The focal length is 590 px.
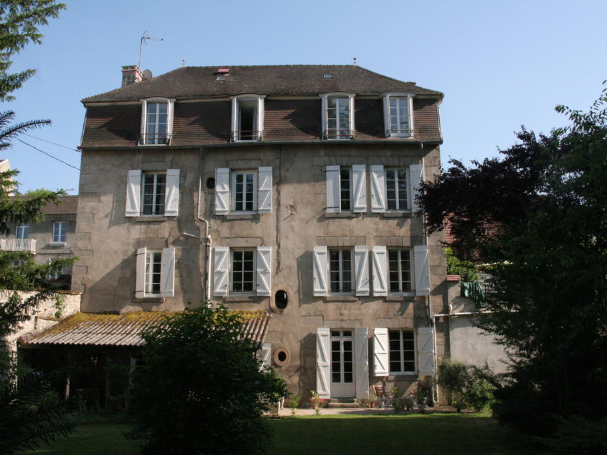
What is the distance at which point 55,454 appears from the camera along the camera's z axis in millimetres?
8619

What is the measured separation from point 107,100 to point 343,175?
7.70m

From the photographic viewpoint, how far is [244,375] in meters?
7.44

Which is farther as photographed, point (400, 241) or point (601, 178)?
point (400, 241)

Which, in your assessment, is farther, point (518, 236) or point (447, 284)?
point (447, 284)

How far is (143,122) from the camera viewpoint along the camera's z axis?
17.9m

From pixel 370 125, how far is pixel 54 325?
10700mm

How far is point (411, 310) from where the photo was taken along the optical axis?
1686 centimetres

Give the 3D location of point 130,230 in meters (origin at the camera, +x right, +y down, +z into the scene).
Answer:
(-5.20, 0.10, 17.55)

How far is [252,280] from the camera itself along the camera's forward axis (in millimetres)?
17326

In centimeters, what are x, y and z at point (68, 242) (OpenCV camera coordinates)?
(-1312, 85, 3263)

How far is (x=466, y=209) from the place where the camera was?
13553 mm

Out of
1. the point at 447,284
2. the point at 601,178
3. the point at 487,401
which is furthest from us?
the point at 447,284

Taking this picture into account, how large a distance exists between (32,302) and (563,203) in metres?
8.07

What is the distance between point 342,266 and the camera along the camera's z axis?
1731 centimetres

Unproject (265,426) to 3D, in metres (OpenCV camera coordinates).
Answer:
(-0.51, 2.69, 7.92)

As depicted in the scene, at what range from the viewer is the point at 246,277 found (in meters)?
17.4

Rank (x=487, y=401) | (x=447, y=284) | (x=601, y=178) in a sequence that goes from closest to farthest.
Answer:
(x=601, y=178), (x=487, y=401), (x=447, y=284)

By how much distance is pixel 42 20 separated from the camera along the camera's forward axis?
23.4 ft

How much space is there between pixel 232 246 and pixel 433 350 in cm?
651

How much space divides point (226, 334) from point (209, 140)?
11.0 metres

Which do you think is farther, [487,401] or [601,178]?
[487,401]

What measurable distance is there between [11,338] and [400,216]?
36.3 feet
